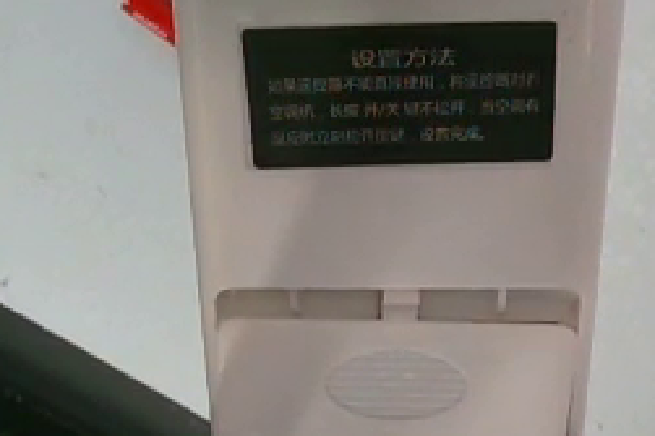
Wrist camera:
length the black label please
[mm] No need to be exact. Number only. 39
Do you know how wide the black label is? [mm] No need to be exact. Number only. 17
